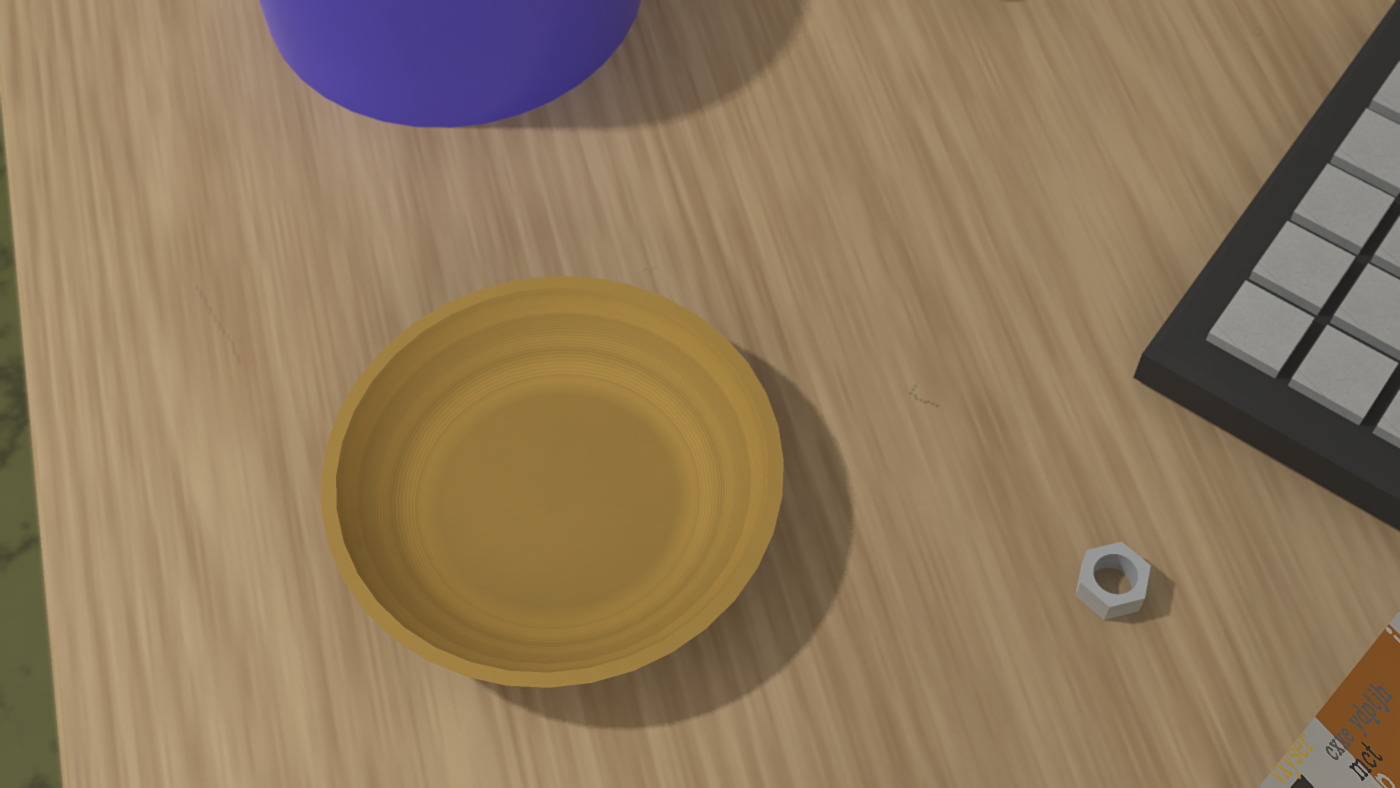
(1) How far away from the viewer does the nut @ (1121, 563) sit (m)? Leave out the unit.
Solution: 0.366
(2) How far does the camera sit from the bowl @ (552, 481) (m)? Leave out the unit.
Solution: 0.377
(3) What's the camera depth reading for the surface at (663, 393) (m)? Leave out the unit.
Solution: 0.385
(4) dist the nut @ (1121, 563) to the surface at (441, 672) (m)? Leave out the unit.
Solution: 0.139
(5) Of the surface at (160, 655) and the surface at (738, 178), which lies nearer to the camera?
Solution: surface at (160, 655)
